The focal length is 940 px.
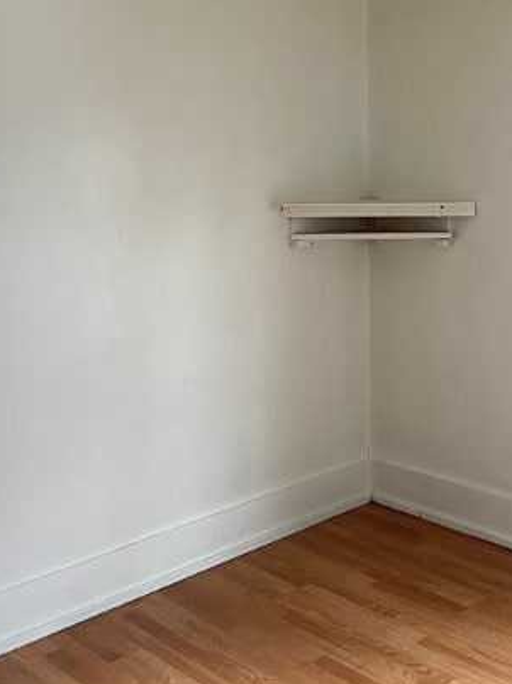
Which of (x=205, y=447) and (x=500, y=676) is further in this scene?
(x=205, y=447)

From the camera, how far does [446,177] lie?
381 centimetres

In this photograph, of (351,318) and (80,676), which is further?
(351,318)

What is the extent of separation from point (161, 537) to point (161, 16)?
191 cm

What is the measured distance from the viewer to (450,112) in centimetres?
374

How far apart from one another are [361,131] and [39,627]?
7.62 ft

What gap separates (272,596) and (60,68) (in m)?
2.00

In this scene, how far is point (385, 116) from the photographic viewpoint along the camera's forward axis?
157 inches

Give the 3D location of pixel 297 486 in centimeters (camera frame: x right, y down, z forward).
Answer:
(18, 60, 408)

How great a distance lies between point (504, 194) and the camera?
143 inches

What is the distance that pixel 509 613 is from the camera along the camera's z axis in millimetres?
3370

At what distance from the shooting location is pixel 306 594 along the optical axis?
3.56 metres

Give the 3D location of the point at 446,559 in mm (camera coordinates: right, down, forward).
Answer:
(756, 851, 3786)

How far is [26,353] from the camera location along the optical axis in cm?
317

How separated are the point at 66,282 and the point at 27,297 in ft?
0.49

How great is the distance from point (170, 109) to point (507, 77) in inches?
51.4

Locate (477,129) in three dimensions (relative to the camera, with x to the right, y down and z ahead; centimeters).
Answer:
(88, -85, 366)

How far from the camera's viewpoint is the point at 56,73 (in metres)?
3.10

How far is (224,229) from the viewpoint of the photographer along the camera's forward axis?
12.0 ft

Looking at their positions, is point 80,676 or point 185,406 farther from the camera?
point 185,406

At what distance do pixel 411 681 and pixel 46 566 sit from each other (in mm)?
1268
